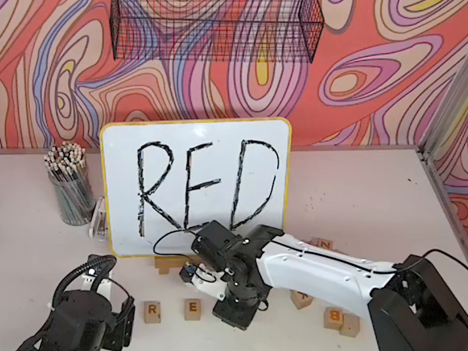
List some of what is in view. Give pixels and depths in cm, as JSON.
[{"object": "wooden block letter R", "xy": [152, 312], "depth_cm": 91.8}, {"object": "cup of pencils", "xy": [66, 165], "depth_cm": 94.7}]
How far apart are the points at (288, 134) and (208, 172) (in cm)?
16.2
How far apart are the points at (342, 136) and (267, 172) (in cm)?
44.5
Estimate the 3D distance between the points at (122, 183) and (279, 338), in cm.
41.6
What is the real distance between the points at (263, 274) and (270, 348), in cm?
31.2
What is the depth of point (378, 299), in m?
0.511
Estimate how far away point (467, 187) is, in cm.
111.7
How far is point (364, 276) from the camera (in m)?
0.548
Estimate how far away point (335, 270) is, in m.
0.575
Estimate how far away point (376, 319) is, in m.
0.503
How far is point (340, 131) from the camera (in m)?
1.238
